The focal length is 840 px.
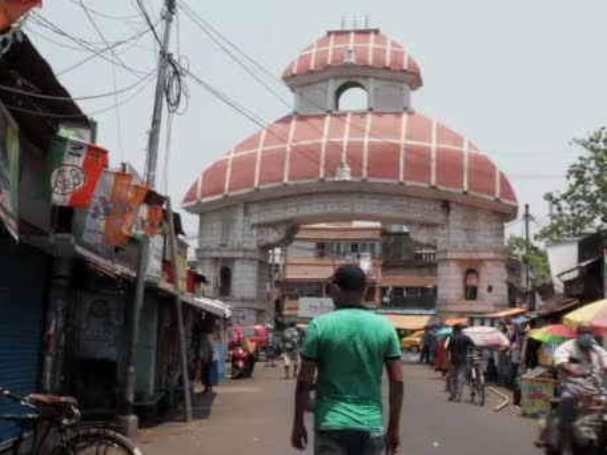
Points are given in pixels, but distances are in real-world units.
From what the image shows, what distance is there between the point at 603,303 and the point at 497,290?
1504 inches

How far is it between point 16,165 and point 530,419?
34.4ft

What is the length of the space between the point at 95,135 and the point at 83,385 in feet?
13.9

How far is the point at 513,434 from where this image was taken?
13.2 metres

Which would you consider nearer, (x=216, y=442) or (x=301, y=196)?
(x=216, y=442)

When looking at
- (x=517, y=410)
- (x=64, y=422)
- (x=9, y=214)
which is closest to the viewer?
(x=64, y=422)

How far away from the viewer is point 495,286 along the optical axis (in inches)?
1917

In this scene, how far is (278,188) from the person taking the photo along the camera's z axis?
49045mm

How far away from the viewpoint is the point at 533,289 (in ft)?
123

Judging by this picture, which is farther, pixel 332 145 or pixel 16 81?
pixel 332 145

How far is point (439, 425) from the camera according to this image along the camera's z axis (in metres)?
14.2

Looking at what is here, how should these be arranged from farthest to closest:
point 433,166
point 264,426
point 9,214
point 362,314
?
1. point 433,166
2. point 264,426
3. point 9,214
4. point 362,314

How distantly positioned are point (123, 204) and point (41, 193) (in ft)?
5.54

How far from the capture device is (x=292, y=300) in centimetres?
6885

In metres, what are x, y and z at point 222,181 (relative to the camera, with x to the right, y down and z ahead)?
(-4.96, -2.83, 51.79)

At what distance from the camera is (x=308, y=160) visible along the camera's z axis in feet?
160

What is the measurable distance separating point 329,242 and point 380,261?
240 inches

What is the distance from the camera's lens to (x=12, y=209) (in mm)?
9072

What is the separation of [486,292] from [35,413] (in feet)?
144

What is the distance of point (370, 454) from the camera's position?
4.92m

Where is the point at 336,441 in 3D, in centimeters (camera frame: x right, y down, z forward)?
(19, 125, 487)

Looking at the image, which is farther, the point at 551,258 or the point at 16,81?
the point at 551,258

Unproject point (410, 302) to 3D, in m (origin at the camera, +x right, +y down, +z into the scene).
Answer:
(8.44, 5.93, 65.57)
